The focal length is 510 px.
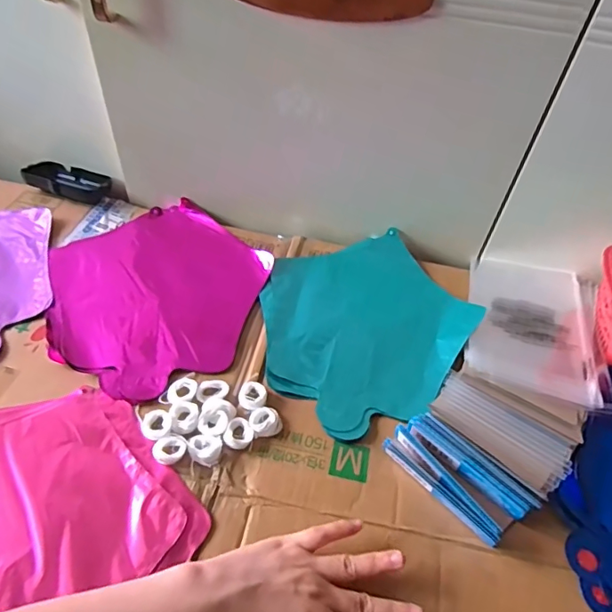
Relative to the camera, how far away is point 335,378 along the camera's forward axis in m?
0.506

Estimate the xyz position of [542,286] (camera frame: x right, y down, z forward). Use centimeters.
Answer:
(28.3, -2.3, 60.6)

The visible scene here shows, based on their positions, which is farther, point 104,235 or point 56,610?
point 104,235

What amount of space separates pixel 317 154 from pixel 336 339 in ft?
0.870

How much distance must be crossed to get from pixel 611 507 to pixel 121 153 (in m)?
0.642

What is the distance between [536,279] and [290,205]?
32.4 centimetres

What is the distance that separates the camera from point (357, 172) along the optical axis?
26.83 inches

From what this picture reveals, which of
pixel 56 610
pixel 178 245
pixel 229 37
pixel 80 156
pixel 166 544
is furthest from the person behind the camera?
pixel 80 156

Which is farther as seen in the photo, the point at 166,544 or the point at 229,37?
the point at 229,37

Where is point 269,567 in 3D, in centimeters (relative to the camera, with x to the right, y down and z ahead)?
(-2.5, 18.3, 35.5)

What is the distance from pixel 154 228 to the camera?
64.5 cm

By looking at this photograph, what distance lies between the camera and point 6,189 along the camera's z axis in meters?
0.674

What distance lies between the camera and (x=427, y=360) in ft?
1.724

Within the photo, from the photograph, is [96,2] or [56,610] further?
[96,2]

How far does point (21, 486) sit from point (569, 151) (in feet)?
2.402

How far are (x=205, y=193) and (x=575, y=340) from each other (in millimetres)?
466

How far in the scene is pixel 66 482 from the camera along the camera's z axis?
421 millimetres

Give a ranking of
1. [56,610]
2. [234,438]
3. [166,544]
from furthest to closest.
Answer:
[234,438], [166,544], [56,610]

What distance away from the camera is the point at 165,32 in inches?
20.15

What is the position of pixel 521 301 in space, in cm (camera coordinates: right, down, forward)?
(25.2, -0.6, 59.1)

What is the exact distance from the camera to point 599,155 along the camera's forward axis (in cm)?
66.7

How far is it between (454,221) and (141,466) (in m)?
0.506

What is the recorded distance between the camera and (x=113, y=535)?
15.67 inches
